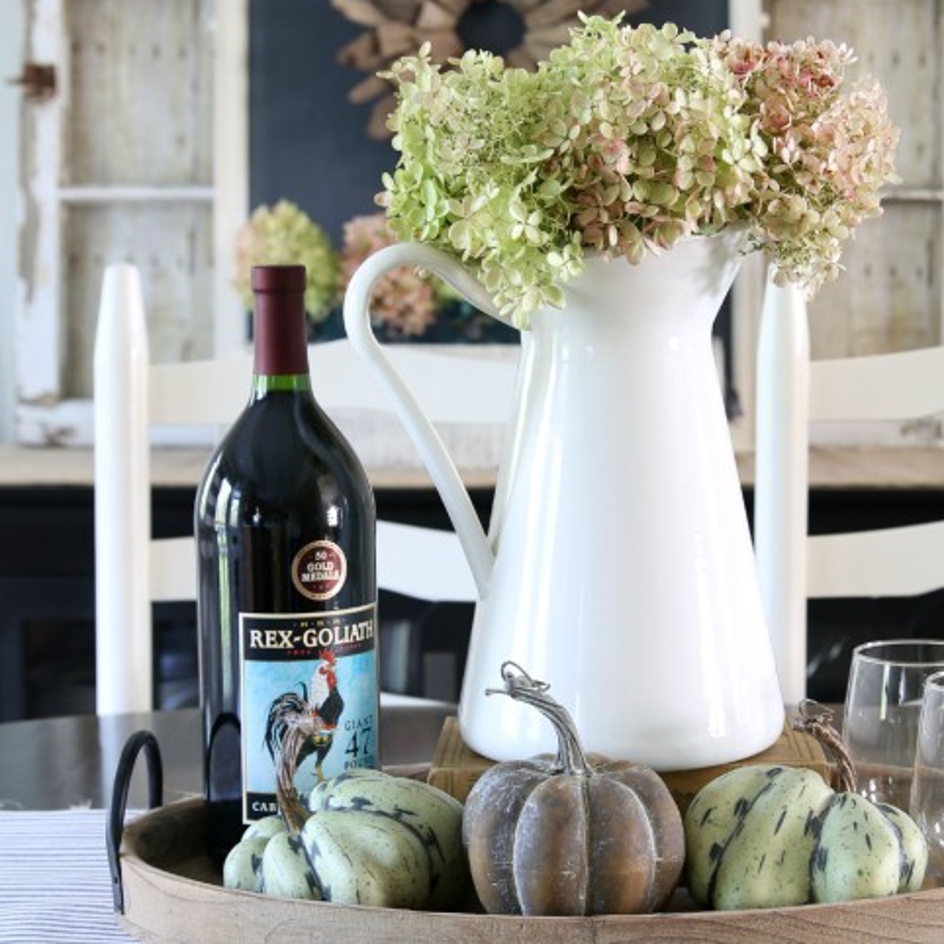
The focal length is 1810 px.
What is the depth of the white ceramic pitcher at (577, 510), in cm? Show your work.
Opposite edges: (685, 239), (685, 771)
Actual size ≈ 23.5 cm
Size in pixels = 771 - 239 = 532 px
Depth = focal length × actual size / size in pixels = 1810 × 23.5 / 532 = 80.0 cm
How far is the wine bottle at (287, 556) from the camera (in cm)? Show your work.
Opposite edges: (276, 265), (295, 825)
Actual size ≈ 23.8 cm
Size in pixels = √((295 - 276)² + (825 - 265)²) = 560 px
Depth = focal length × actual size / size in pixels = 1810 × 23.8 / 560 = 76.9 cm
